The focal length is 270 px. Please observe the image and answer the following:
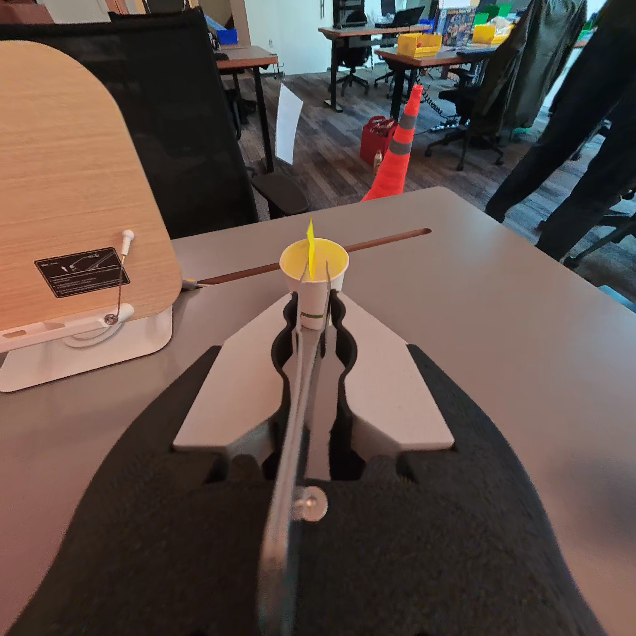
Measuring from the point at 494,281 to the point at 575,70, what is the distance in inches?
50.74

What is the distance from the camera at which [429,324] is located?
1.337ft

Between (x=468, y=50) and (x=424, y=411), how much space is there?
118.33 inches

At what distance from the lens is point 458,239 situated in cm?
54.3

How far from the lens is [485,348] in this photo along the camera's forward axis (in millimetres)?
376

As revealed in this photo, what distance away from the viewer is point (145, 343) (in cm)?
39.4

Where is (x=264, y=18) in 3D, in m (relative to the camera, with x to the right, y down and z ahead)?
(-0.955, -5.344, 4.764)

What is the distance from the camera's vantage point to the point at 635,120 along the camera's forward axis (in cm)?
89.5

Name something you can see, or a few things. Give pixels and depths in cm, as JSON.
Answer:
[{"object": "white paper cup", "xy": [311, 309], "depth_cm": 16.3}, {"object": "yellow slip", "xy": [311, 251], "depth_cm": 30.4}, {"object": "grey tabletop", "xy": [482, 344], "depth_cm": 38.1}, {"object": "white stand", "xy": [69, 172], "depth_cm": 24.2}]

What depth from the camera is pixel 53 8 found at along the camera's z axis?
4376 mm

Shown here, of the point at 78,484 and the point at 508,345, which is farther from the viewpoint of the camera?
the point at 508,345

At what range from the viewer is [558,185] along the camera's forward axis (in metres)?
2.12

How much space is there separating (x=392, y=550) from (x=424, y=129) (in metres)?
3.94

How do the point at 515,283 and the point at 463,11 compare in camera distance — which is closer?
the point at 515,283

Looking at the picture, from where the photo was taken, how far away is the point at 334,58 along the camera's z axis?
10.955ft

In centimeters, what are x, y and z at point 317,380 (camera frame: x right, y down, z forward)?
(-0.1, 8.3, 35.1)

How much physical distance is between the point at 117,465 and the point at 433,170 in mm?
2890

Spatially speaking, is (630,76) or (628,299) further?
(628,299)
